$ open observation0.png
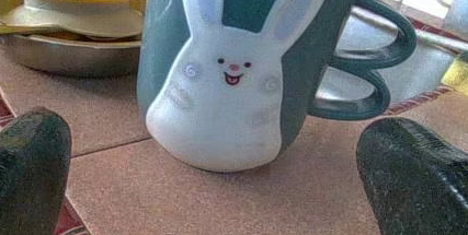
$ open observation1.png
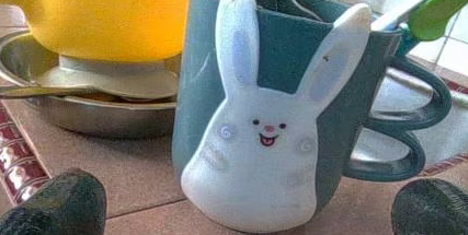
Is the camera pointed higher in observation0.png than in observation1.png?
no
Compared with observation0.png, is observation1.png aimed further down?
no
